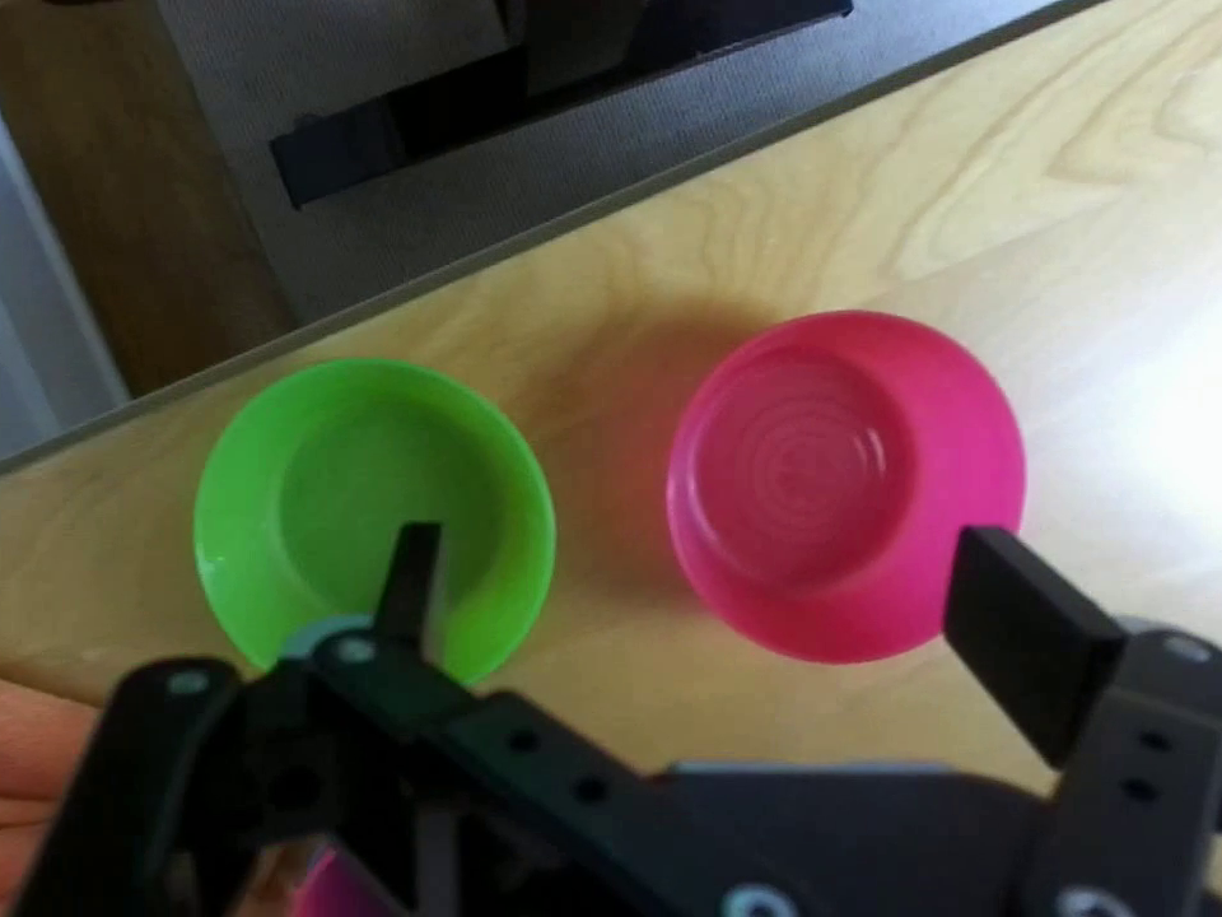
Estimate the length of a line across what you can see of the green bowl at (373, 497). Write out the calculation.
Real size ≈ 12.6 cm
Edges: (193, 505), (555, 531)
Size in the image = √((555 − 193)² + (531 − 505)²) = 363 px
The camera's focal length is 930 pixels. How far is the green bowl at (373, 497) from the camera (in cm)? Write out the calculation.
Distance = focal length × real size ÷ size in the image = 930 × 12.6 ÷ 363 = 32.3 cm
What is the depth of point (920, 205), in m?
0.34
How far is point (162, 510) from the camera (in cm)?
35.6
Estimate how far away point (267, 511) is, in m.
0.35
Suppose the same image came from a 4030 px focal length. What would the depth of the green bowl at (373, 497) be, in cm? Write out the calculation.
Distance = focal length × real size ÷ size in the image = 4030 × 12.6 ÷ 363 = 139.9 cm
